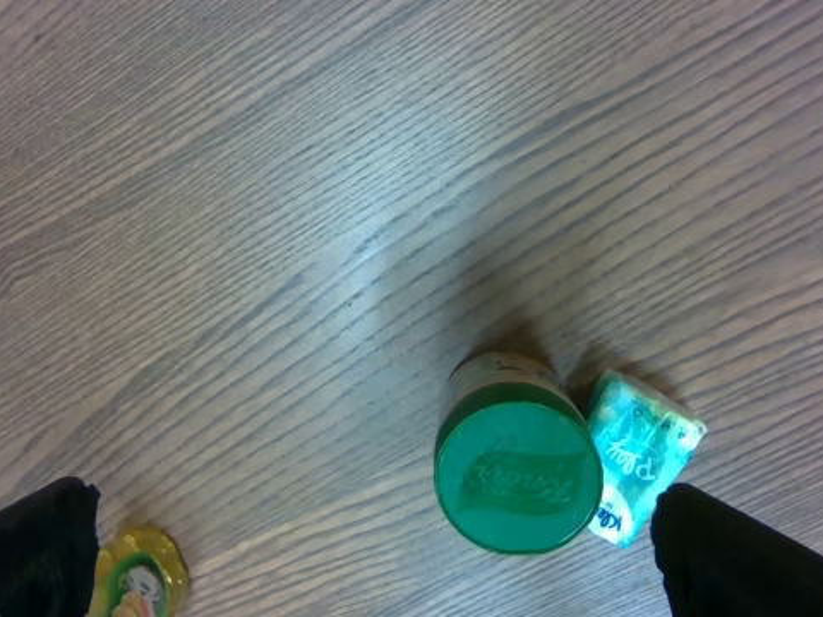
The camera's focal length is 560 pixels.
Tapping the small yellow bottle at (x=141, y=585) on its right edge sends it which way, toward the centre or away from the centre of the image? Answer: away from the centre
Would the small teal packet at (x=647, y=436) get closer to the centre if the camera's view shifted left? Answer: no
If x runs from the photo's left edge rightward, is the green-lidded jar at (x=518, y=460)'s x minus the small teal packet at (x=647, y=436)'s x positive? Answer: no
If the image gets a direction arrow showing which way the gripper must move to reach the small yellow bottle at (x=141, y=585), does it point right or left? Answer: left
